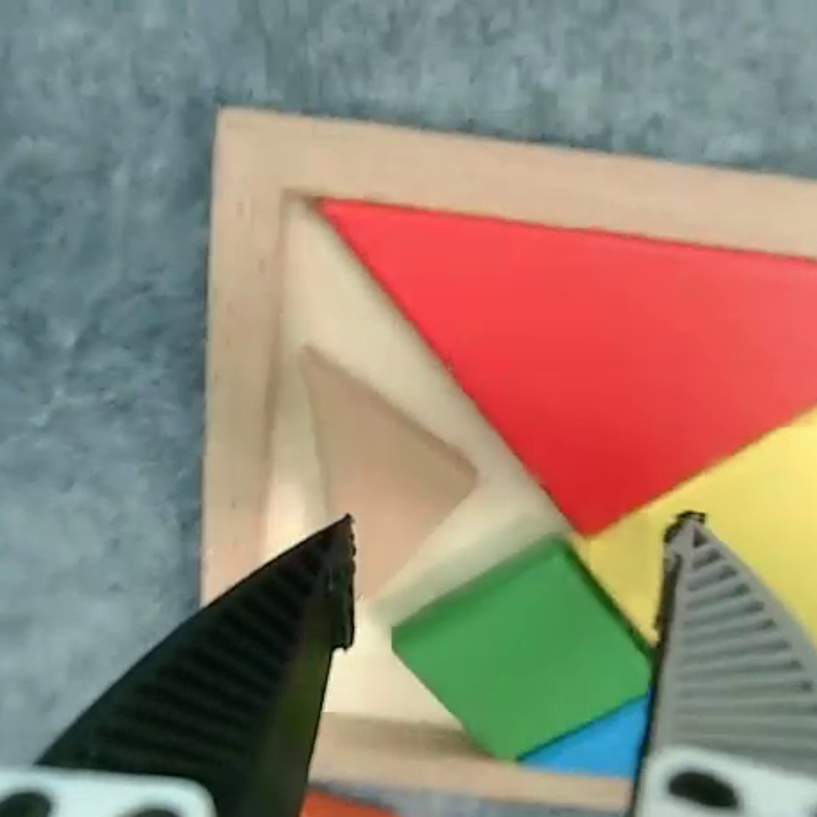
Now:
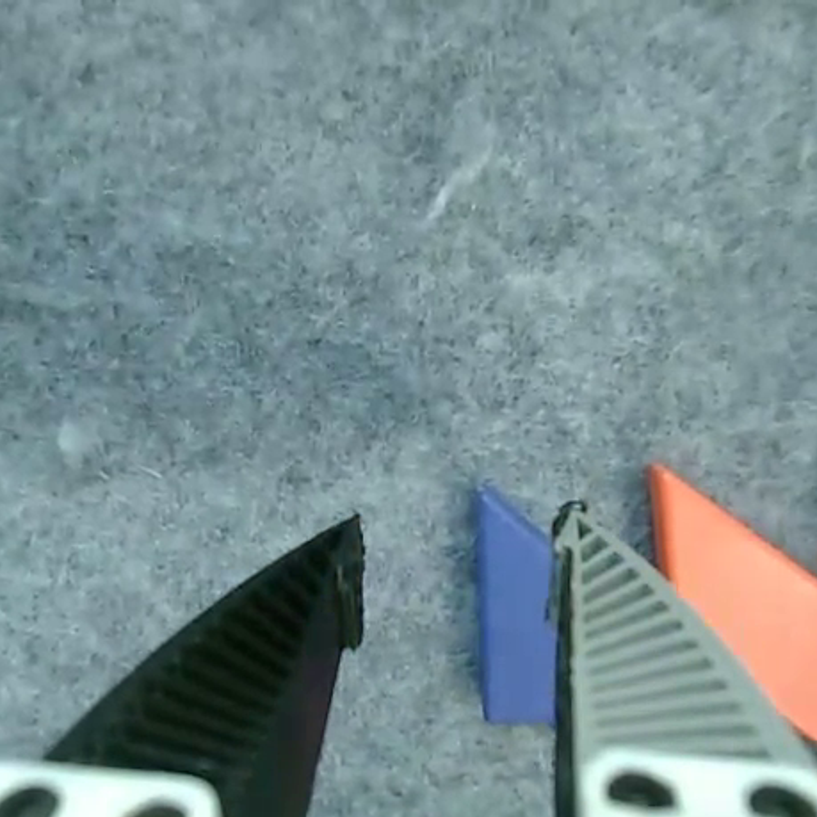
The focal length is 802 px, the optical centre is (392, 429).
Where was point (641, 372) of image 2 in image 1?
hidden
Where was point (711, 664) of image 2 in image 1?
on the gripper
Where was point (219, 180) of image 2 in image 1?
out of view
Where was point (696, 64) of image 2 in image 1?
[50, 469]
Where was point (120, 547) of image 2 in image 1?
out of view
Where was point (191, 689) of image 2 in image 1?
on the gripper
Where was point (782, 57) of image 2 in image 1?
[122, 445]
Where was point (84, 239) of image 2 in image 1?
out of view
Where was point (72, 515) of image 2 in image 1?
out of view
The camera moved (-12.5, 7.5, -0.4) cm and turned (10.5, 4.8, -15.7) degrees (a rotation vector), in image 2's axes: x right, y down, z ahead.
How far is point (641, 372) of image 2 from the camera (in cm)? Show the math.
Match in image 1: hidden, so can't triangulate
Estimated depth ~ 14.9 cm
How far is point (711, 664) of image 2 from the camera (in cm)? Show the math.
Match in image 1: it moves with the camera, so can't triangulate
Estimated depth ~ 9.2 cm
